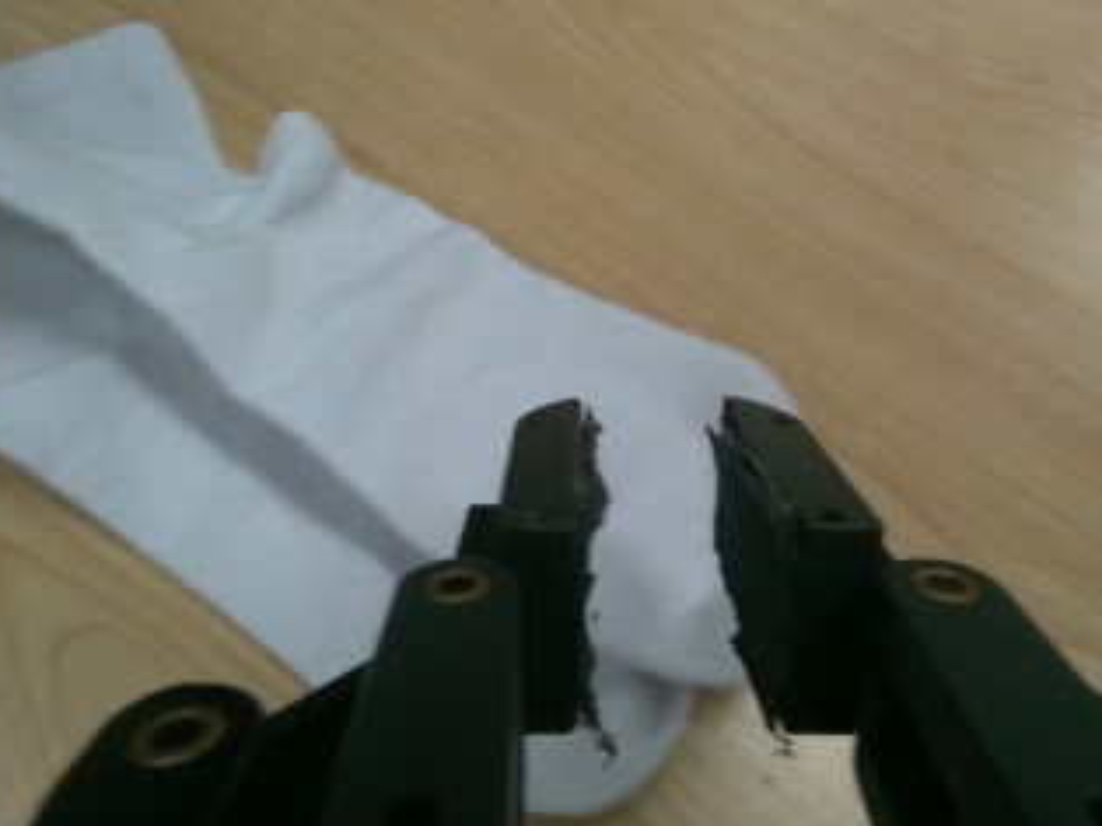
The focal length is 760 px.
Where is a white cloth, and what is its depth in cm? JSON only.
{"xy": [271, 351], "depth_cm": 18.0}
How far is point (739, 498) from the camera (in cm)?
8.9
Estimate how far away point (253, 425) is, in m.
0.17
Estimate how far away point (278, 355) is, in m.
0.18
